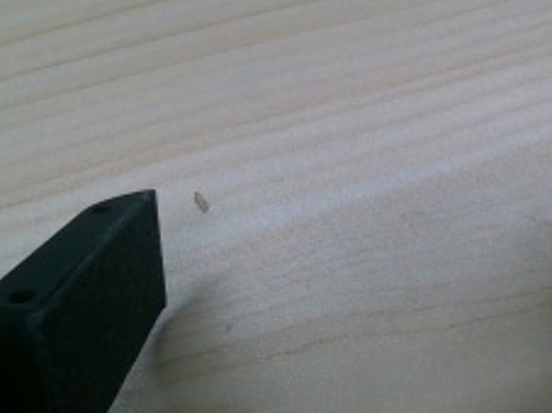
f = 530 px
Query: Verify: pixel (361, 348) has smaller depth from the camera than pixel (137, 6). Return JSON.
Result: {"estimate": true}
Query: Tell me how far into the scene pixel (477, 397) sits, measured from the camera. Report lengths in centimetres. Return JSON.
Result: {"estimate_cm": 9.1}
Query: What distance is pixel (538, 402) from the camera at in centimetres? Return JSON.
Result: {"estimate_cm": 8.9}
